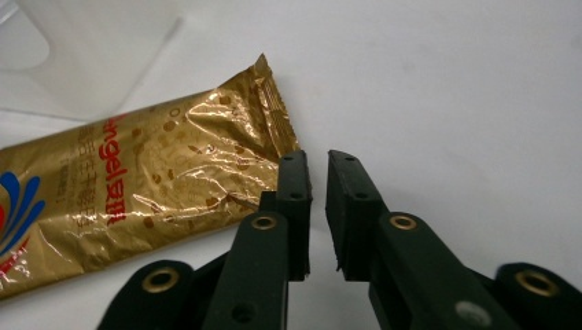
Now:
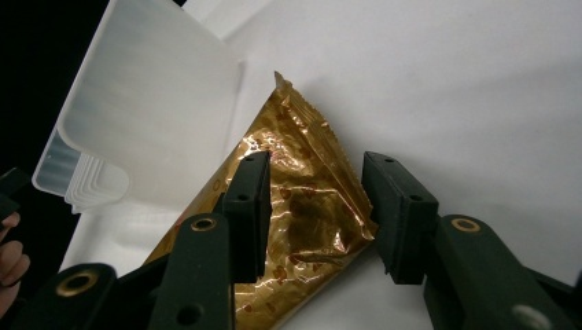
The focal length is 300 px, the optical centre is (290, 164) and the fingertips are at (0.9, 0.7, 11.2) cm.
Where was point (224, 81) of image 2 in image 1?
[157, 27]
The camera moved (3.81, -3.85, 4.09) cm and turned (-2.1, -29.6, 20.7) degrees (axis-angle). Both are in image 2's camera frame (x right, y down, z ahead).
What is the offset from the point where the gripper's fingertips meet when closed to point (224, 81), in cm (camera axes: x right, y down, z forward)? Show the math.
Same point in image 1: (157, 27)
Lens distortion: small
Without the rotation = (157, 27) rotated by (2.1, 29.6, -20.7) degrees = (279, 54)
Disparity in x = 279 - 224 = 55 px
Pixels from centre = 279 - 290 = -11 px
Depth = (focal length * move right - pixels from centre * move ahead) / disparity = (300 * 3.81 - (-11) * 4.09) / 55 = (1143 - (-44.99)) / 55 = 1187.99 / 55 = 21.6 cm
Right of the camera = (x - centre x) * depth / focal length = (224 - 290) * 21.6 / 300 = -4.8 cm
Down from the camera = (y - centre y) * depth / focal length = (81 - 164) * 21.6 / 300 = -6.0 cm
From the fingertips = (right, down, depth) - fingertips = (-4.8, -6.0, 21.6) - (0.9, 0.7, 11.2) = (-5.7, -6.7, 10.4) cm
Between the fingers? no
